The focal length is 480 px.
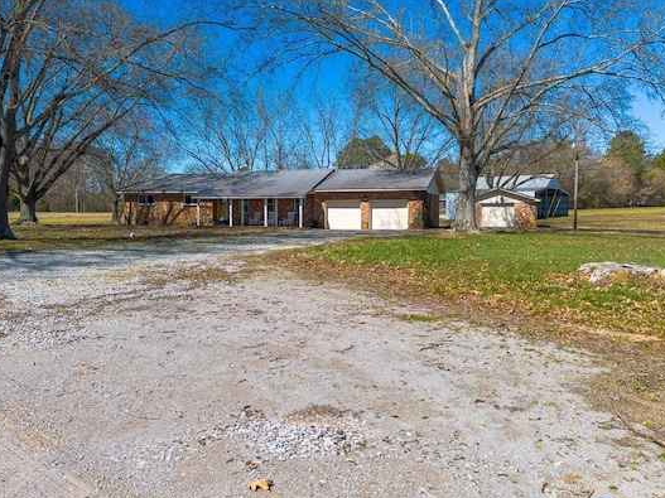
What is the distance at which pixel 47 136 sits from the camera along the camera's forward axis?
81.2 feet

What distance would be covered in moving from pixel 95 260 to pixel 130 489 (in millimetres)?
10698

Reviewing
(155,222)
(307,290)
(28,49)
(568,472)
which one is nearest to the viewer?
(568,472)

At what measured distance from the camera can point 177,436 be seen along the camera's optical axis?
288 centimetres

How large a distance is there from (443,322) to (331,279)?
370 centimetres

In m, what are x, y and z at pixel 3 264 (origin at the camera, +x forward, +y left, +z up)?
(10.65, 7.63, -0.35)

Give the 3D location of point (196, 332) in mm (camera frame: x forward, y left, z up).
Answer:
(5306, 1538, -937)

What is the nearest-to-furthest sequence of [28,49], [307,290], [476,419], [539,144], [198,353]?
1. [476,419]
2. [198,353]
3. [307,290]
4. [28,49]
5. [539,144]

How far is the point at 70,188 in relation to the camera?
61.2 meters

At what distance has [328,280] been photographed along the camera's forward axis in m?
9.31

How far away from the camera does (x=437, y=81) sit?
2064 cm

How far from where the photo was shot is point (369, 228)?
28.6 meters

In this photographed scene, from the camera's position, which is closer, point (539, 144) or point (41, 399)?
point (41, 399)

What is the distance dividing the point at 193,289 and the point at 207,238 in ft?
39.4

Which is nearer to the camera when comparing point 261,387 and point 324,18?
point 261,387

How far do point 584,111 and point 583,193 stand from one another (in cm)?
5320

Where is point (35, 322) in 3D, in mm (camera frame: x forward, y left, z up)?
(5535, 3548, -876)

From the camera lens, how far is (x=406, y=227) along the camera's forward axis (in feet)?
91.6

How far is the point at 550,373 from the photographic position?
419 centimetres

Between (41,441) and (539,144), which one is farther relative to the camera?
(539,144)

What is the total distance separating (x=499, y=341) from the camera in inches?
205

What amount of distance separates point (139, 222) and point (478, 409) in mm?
33421

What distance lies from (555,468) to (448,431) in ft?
2.03
